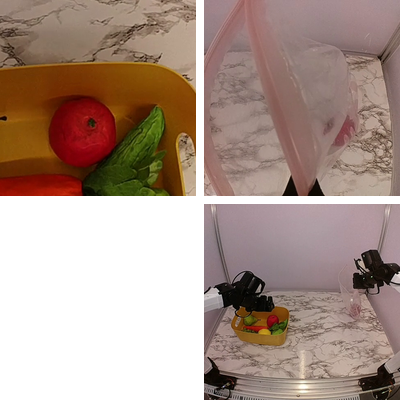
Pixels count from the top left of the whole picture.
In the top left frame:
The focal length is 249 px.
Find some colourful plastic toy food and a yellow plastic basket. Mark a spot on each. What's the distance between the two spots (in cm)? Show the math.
Colourful plastic toy food: pixel (82, 132), depth ~ 23.3 cm
Yellow plastic basket: pixel (43, 75), depth ~ 20.9 cm
Gap across the image ~ 6.1 cm
Depth gap = 23.3 - 20.9 = 2.4 cm
Straight-line distance = sqrt(gap across the image**2 + depth gap**2) = sqrt(6.1**2 + 2.4**2) = 6.6 cm
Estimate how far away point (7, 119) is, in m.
0.281
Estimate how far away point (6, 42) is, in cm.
31.6
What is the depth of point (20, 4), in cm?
33.7
